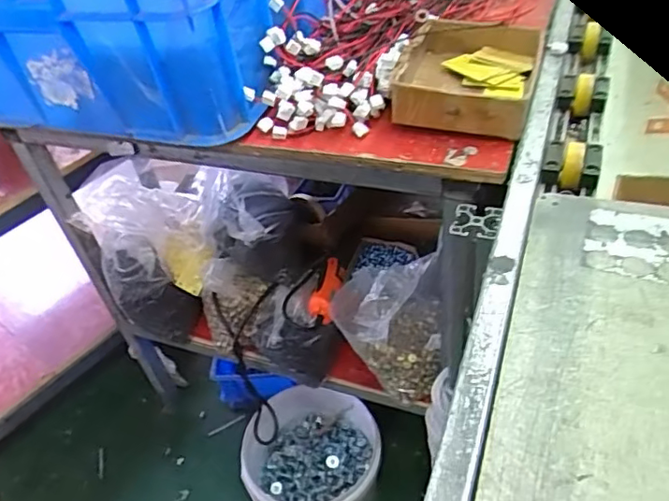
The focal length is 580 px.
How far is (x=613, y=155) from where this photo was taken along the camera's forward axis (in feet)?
2.079

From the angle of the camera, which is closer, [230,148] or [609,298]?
[609,298]

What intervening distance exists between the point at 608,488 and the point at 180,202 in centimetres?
77.2

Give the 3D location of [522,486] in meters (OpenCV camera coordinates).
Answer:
(0.103, 0.129, 0.316)

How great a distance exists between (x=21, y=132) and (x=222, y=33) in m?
0.379

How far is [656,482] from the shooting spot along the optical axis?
0.309m

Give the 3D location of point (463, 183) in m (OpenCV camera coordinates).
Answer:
(0.126, -0.065, 0.566)

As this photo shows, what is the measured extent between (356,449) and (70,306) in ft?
2.542

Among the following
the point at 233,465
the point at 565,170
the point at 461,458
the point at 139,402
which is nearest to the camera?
the point at 461,458

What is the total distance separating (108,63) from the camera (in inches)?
23.60

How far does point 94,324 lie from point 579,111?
114.1cm

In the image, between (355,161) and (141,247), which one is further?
(141,247)

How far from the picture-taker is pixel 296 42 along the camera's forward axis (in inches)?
26.35

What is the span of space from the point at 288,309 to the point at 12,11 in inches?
21.00

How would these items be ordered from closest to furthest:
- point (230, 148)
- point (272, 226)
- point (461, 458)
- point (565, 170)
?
point (461, 458) → point (565, 170) → point (230, 148) → point (272, 226)

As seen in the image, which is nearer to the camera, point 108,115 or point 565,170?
point 565,170

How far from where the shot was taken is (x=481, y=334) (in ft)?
1.284

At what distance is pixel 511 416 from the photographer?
0.346m

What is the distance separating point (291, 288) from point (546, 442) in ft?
2.122

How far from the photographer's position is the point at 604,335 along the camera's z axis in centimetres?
38.4

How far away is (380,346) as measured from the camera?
0.817 metres

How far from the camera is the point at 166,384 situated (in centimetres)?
131.1

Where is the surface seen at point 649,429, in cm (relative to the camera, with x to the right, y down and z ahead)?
(18.1, 10.3, 33.1)
